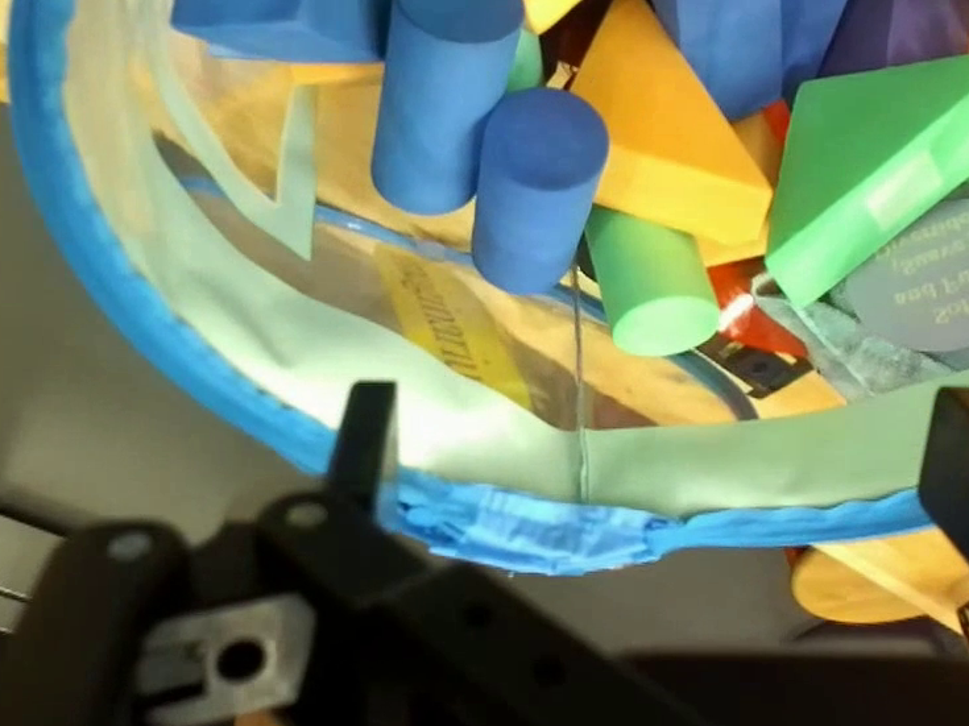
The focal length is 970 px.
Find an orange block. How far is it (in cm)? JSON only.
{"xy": [682, 173], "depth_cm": 30.8}
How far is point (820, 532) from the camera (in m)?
0.302
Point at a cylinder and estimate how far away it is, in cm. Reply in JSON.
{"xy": [454, 28], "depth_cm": 27.2}
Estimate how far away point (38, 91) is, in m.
0.166
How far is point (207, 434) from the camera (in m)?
2.240
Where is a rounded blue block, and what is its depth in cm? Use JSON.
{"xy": [547, 137], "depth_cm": 29.2}
